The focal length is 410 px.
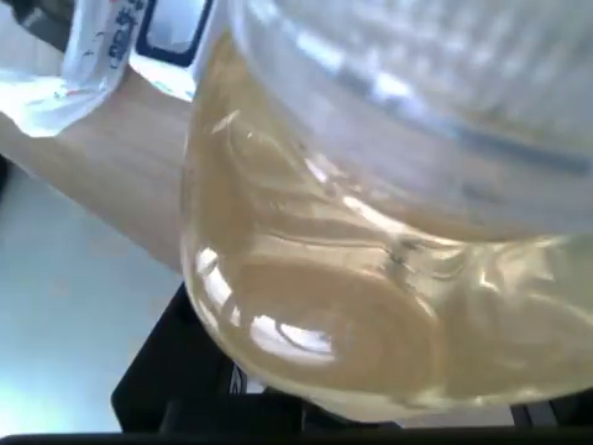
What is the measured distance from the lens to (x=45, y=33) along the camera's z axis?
452 mm

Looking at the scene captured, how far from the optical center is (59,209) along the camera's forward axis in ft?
5.226

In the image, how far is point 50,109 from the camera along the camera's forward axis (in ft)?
1.536

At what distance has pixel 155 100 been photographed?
436 mm

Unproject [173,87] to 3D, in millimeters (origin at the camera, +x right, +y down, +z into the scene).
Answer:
(-120, -134, 406)

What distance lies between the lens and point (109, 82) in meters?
0.466

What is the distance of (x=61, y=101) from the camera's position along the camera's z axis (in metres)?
0.465

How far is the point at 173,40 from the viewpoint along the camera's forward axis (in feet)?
1.252

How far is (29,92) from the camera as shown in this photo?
18.04 inches

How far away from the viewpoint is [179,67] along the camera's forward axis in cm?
37.3
